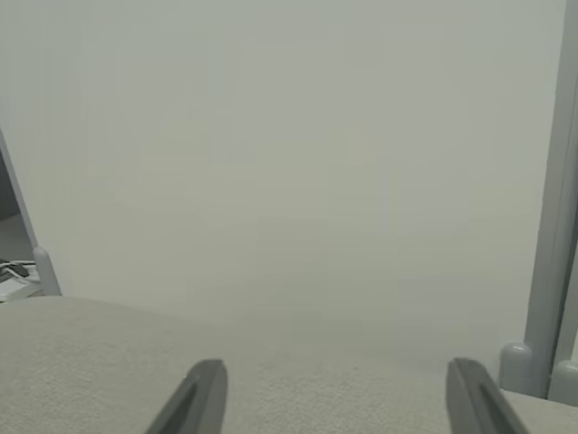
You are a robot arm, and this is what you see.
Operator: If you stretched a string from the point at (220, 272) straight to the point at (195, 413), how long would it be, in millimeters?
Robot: Around 847 mm.
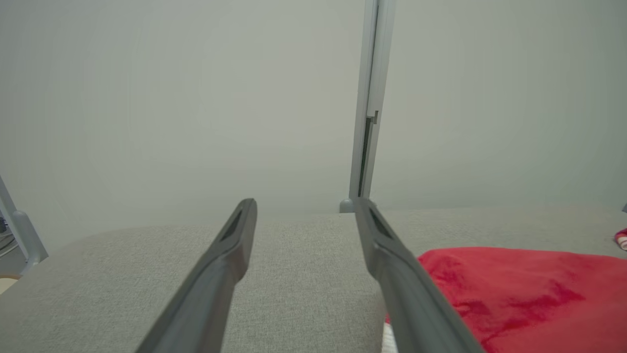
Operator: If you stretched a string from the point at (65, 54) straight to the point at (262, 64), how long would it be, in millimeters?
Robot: Around 453 mm.
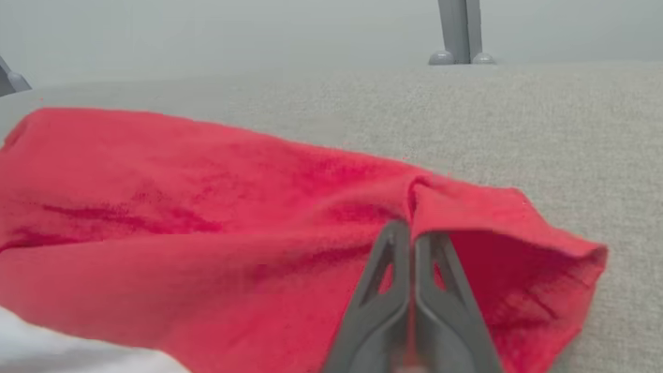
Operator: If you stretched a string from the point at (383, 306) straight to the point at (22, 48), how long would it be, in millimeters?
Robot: Around 1234 mm.
